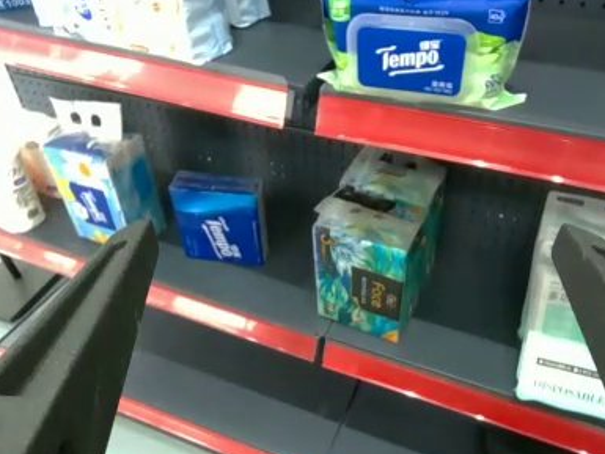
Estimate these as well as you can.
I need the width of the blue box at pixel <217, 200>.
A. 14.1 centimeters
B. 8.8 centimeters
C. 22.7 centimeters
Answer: A
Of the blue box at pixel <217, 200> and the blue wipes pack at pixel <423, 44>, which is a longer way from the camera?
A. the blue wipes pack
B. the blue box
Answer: B
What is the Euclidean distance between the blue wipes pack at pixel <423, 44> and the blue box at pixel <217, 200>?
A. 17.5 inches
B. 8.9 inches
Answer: A
